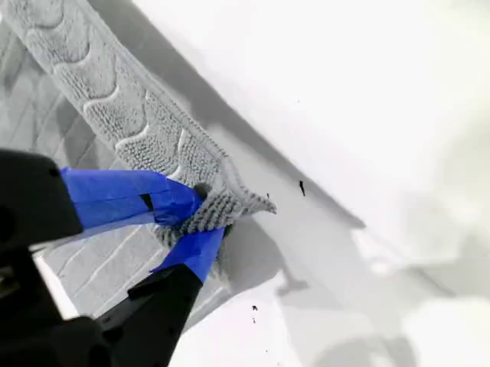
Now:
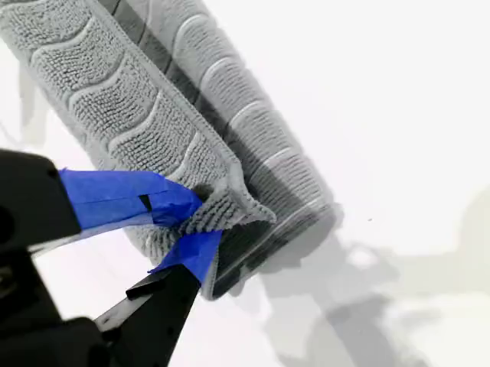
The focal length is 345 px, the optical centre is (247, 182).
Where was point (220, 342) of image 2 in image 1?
out of view
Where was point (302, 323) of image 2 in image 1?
out of view
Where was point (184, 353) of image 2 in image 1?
out of view
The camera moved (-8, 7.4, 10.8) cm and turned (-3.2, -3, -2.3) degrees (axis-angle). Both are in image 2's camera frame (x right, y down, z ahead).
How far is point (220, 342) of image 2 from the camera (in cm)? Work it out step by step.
Match in image 1: out of view, so can't triangulate
Depth by eye ≈ 20.6 cm
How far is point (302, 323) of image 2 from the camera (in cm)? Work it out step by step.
Match in image 1: out of view, so can't triangulate
Depth by eye ≈ 17.6 cm
